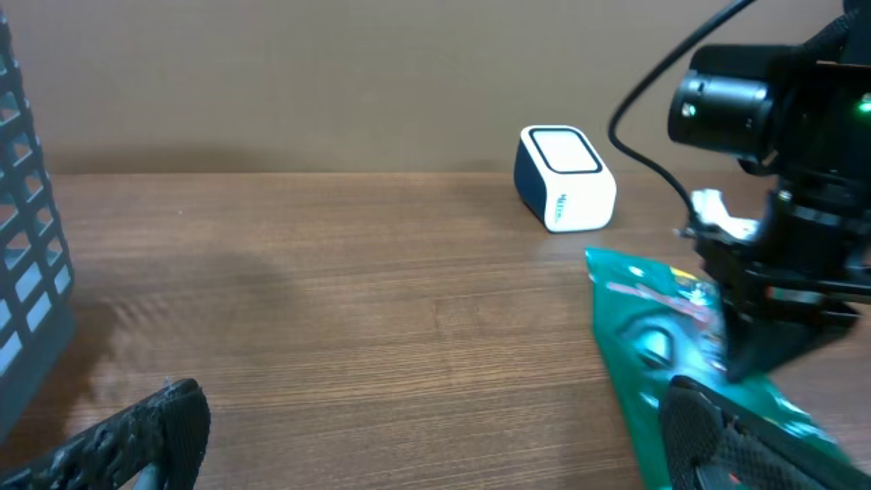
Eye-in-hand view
> Of the scanner and the packet, which do my fingertips lie closer to?
the packet
